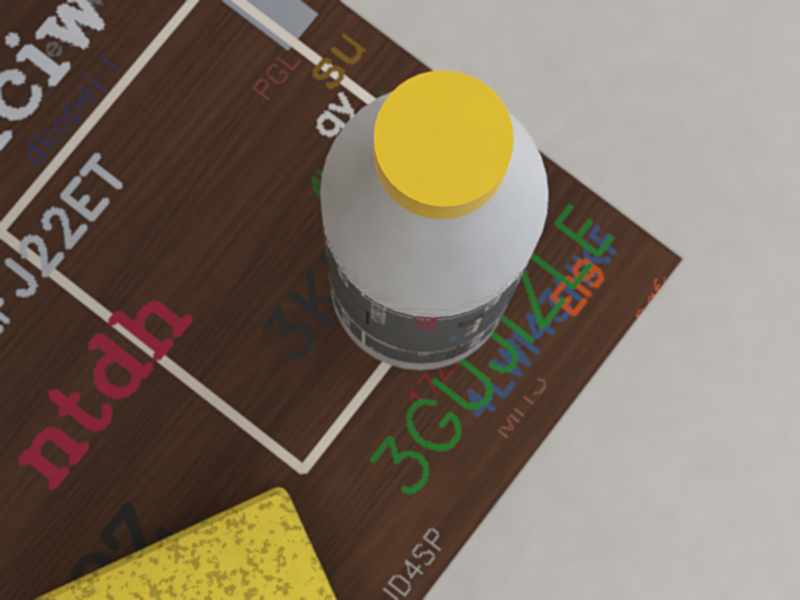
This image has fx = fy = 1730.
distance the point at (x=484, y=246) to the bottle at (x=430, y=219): 2.0 centimeters.
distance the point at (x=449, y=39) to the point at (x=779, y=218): 31.3 centimeters.
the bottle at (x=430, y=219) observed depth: 38.7 centimeters.
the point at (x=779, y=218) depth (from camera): 143.8 centimeters.
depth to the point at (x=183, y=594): 49.3 centimeters.
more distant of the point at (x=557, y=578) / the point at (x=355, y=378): The point at (x=557, y=578).
